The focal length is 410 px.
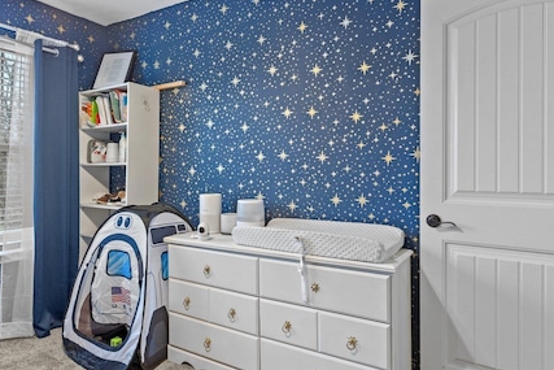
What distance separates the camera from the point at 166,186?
2991 millimetres

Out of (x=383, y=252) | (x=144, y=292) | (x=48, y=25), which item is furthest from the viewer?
(x=48, y=25)

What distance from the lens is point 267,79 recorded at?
8.30 feet

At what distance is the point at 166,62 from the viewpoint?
294 cm

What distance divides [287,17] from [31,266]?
7.67 feet

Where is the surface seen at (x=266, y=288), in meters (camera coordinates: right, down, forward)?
(-0.06, 0.53, 2.09)

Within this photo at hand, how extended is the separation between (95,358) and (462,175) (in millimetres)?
2180

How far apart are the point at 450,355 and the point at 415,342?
18 centimetres

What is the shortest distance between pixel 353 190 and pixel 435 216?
0.44 meters

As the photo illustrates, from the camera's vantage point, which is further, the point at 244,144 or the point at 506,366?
the point at 244,144

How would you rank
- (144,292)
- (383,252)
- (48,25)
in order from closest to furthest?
(383,252) → (144,292) → (48,25)

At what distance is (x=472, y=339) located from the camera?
1950 millimetres

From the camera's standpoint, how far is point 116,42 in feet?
10.5

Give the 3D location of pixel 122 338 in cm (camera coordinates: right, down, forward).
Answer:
(-98, 97, 252)

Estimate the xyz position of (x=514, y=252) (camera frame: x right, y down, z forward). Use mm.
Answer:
(1011, 287, 1854)

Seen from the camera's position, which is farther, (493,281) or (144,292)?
(144,292)

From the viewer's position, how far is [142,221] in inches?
95.0

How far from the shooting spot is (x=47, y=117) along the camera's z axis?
2.73m

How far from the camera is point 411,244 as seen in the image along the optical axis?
213 cm

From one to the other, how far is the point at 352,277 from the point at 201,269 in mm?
885

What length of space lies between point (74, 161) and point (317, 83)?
6.29 ft

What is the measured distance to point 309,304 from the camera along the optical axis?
1975 millimetres

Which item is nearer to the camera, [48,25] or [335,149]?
[335,149]
